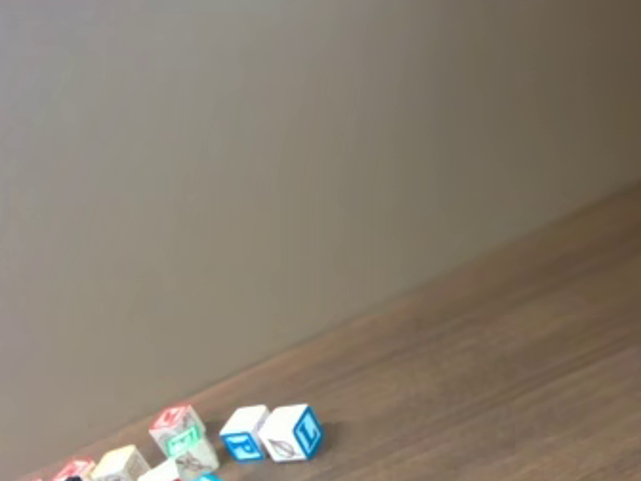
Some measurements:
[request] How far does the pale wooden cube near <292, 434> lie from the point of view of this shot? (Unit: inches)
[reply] 17.7 inches.
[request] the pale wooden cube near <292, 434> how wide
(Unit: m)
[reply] 0.045 meters.
